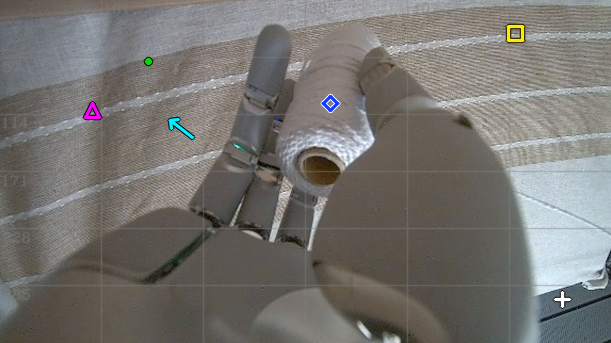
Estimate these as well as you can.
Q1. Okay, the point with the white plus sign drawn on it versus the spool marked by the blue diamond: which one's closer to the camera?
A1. the spool marked by the blue diamond

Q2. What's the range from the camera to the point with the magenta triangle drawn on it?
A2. 38.0 centimeters

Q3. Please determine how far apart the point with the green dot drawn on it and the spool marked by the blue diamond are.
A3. 39.0 centimeters

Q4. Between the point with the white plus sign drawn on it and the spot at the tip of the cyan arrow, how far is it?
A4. 207.5 centimeters

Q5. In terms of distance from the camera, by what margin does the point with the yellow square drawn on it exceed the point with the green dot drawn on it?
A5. 10.4 centimeters

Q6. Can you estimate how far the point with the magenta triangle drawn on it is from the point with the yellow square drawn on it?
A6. 78.3 centimeters

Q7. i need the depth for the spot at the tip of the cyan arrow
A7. 40.1 centimeters

